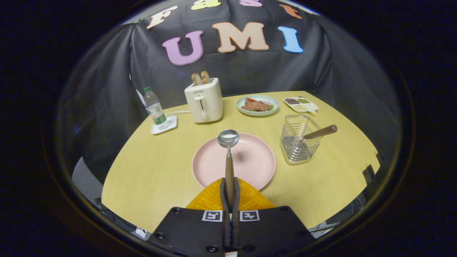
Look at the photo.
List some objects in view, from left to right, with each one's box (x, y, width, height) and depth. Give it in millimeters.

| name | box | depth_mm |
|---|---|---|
| plastic bottle | [144, 87, 23, 43] | 424 |
| white toaster | [184, 78, 40, 45] | 417 |
| pink plate | [192, 133, 84, 57] | 291 |
| light blue plate | [236, 95, 43, 21] | 582 |
| cooked meat | [241, 99, 30, 12] | 510 |
| wire utensil basket | [281, 114, 41, 50] | 241 |
| white divided tray | [284, 97, 34, 16] | 485 |

